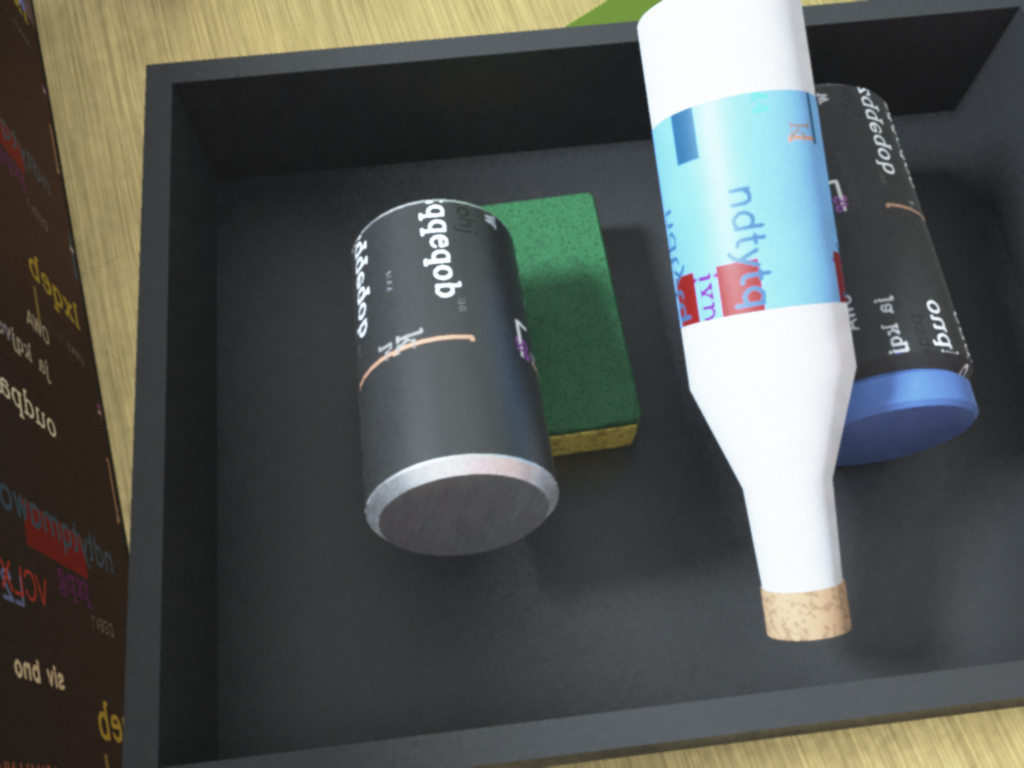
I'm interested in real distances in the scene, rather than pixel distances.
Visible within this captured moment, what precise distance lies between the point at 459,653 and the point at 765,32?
0.26 metres

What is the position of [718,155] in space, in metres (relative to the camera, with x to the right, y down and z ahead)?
(0.071, -0.079, 0.345)

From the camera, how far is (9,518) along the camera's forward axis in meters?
0.56

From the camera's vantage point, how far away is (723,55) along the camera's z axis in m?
0.34

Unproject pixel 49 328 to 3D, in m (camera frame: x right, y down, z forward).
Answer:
(-0.341, -0.041, 0.738)

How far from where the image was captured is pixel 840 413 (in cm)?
35.2

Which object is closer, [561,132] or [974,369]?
[974,369]

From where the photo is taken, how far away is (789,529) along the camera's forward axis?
353 millimetres

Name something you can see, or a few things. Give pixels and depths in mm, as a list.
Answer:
- can [447, 383]: 330 mm

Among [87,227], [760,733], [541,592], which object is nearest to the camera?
[760,733]

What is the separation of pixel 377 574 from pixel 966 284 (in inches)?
12.02

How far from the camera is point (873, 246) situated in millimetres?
394

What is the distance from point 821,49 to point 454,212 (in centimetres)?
20.4

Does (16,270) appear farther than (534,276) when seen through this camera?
Yes

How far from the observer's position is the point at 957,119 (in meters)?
0.51

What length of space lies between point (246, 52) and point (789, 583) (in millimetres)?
388

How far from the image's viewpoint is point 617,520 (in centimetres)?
42.8

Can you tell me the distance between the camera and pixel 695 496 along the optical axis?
1.418ft
